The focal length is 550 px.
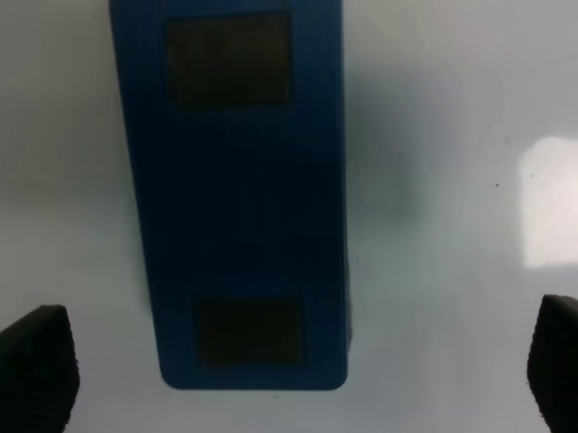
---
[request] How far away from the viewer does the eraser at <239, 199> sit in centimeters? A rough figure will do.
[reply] 14 centimetres
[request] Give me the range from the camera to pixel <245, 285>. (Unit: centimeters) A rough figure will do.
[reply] 14 centimetres
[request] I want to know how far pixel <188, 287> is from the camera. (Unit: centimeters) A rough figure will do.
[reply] 15 centimetres
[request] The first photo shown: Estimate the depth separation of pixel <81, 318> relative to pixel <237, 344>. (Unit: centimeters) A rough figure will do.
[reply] 3 centimetres
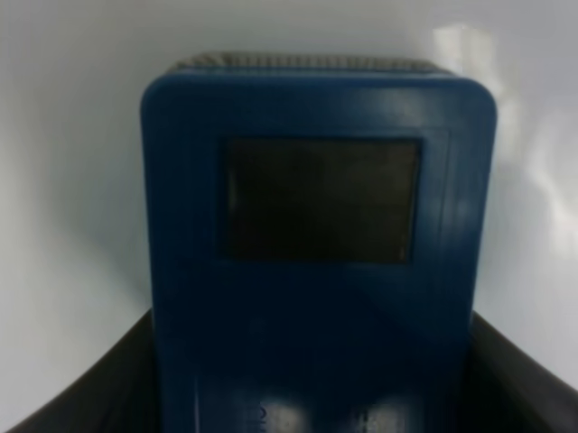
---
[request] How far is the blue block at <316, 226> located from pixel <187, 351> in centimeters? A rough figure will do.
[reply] 3 centimetres
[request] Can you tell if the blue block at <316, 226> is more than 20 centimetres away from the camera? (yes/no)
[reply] no
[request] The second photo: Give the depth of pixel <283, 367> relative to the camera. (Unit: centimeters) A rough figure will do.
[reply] 9 centimetres
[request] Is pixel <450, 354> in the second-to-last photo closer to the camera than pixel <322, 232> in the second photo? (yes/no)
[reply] no
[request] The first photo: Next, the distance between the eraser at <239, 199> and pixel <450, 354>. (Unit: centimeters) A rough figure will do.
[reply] 9 centimetres
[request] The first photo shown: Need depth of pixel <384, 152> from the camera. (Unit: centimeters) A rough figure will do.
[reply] 16 centimetres
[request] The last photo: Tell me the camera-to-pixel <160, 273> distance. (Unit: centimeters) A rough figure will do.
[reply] 9 centimetres
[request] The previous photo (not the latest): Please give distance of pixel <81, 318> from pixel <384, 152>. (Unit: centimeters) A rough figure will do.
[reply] 11 centimetres
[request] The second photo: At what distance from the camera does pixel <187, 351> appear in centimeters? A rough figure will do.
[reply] 9 centimetres
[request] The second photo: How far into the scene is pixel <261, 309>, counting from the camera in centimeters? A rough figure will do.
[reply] 9 centimetres
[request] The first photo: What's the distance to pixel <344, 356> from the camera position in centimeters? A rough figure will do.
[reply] 15 centimetres
